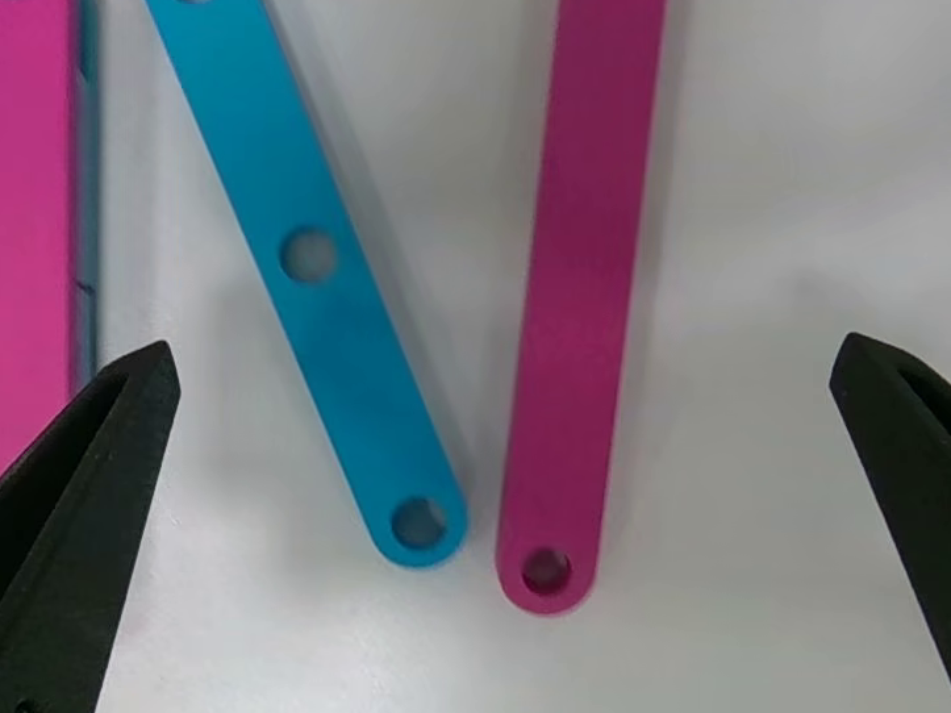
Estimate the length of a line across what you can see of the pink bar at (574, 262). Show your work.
Real size ≈ 1.7 cm
Opposite edges: (531, 258), (631, 269)
Size in pixels = √((631 − 531)² + (269 − 258)²) = 101 px
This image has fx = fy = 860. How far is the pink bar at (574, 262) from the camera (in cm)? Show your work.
Distance from the camera = focal length × real size / size in pixels = 860 × 1.7 / 101 = 14.5 cm
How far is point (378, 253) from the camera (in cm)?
15.2
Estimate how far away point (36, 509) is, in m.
0.094
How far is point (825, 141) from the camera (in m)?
0.150
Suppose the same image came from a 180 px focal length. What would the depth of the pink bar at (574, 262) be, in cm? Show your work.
Distance from the camera = focal length × real size / size in pixels = 180 × 1.7 / 101 = 3.0 cm
